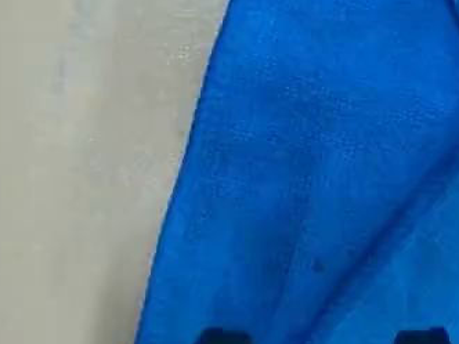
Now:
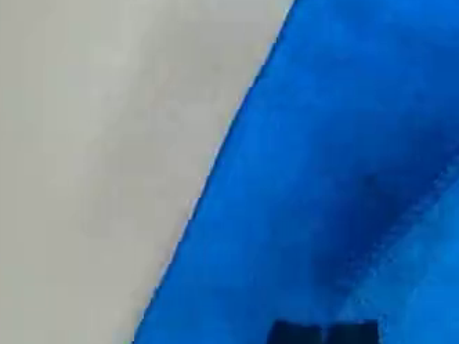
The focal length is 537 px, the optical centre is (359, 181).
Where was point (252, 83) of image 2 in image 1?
[171, 181]
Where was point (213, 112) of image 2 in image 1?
[135, 218]
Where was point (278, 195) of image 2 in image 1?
[218, 293]
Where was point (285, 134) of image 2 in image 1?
[214, 229]
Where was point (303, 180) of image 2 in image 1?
[242, 273]
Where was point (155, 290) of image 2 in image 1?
out of view
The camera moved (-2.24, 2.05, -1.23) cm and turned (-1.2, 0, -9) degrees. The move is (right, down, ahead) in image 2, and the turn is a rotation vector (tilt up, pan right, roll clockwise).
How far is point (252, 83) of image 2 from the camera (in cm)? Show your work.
In image 1: (171, 181)
Lens distortion: small
Without the rotation = (171, 181) rotated by (1.2, 0, 9) degrees = (174, 140)
Shift in x = 174 - 252 = -78 px
Pixels from centre = 174 - 359 = -185 px
Depth = (focal length * move right - pixels from centre * move ahead) / shift = (537 * (-2.24) - (-185) * (-1.23)) / (-78) = (-1202.88 - 227.55) / (-78) = -1430.43 / (-78) = 18.3 cm
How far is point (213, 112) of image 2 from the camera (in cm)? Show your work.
In image 1: (135, 218)
Lens distortion: small
Without the rotation = (135, 218) rotated by (1.2, 0, 9) degrees = (133, 171)
Shift in x = 133 - 213 = -80 px
Pixels from centre = 133 - 359 = -226 px
Depth = (focal length * move right - pixels from centre * move ahead) / shift = (537 * (-2.24) - (-226) * (-1.23)) / (-80) = (-1202.88 - 277.98) / (-80) = -1480.86 / (-80) = 18.5 cm
